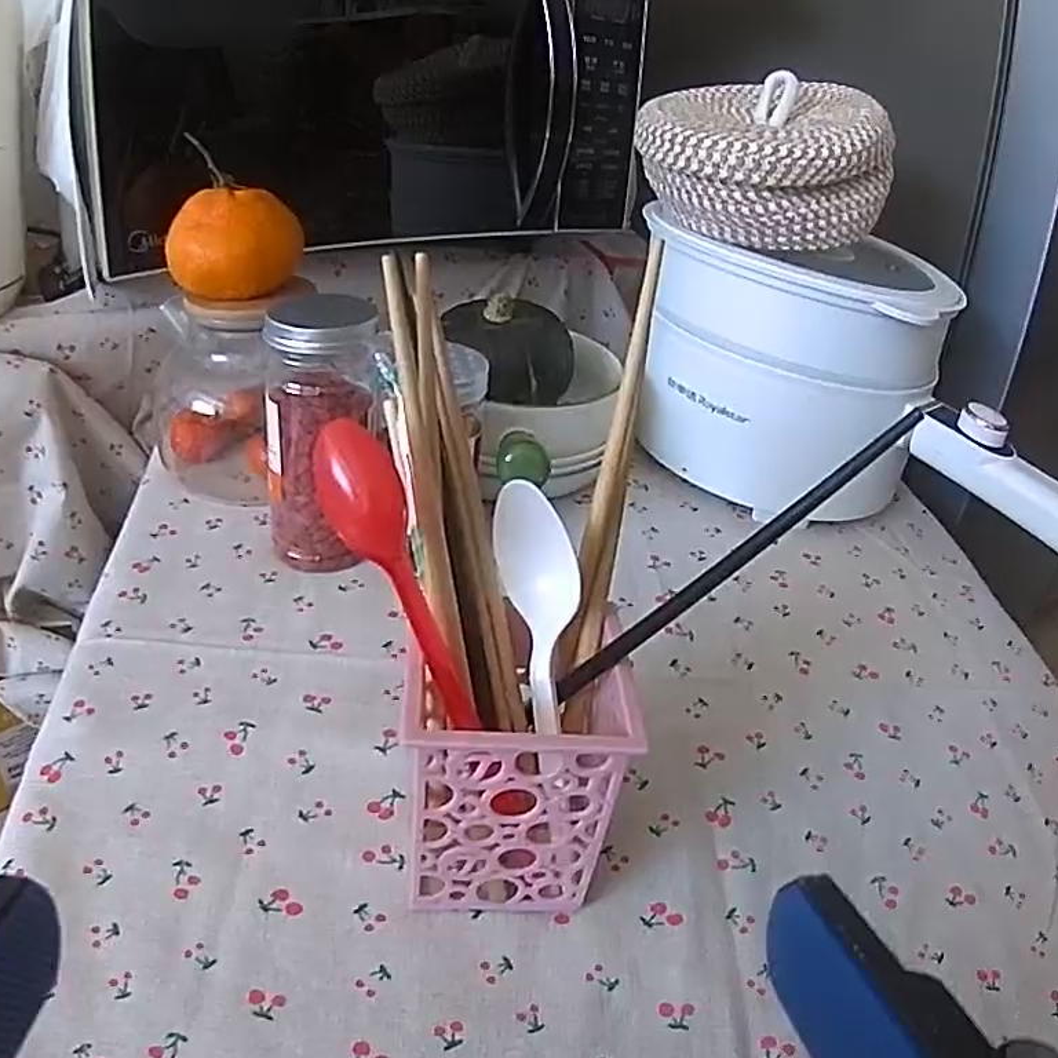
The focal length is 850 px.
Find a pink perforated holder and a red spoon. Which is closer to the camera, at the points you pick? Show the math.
Pink perforated holder: pixel (511, 814), depth ≈ 26.4 cm
Red spoon: pixel (358, 485), depth ≈ 23.4 cm
Depths: 23.4 < 26.4
Closer: red spoon
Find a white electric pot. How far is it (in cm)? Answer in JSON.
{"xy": [779, 367], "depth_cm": 43.4}
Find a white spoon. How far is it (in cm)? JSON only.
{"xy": [533, 553], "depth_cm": 27.7}
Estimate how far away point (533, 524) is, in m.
0.274
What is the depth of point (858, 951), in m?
0.086
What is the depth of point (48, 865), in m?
0.302
